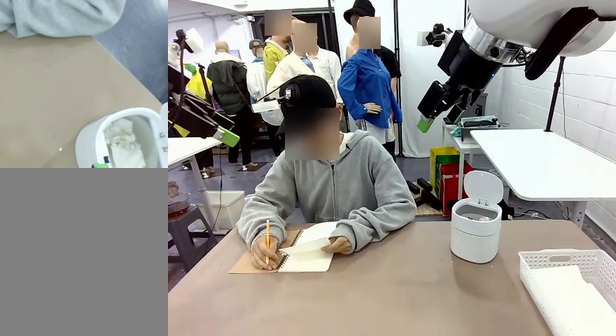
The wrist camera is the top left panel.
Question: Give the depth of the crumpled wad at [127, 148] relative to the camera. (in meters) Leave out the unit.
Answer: 0.478

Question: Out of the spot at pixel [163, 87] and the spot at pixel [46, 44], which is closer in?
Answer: spot at pixel [46, 44]

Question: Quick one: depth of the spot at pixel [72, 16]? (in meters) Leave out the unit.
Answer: 0.559

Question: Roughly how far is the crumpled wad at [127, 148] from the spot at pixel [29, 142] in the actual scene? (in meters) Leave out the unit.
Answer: 0.186

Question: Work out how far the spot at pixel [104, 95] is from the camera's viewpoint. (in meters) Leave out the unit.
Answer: 0.608

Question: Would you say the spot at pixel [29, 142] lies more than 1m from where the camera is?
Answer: No.

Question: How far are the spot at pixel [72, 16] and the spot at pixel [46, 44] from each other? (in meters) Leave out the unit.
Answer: 0.084

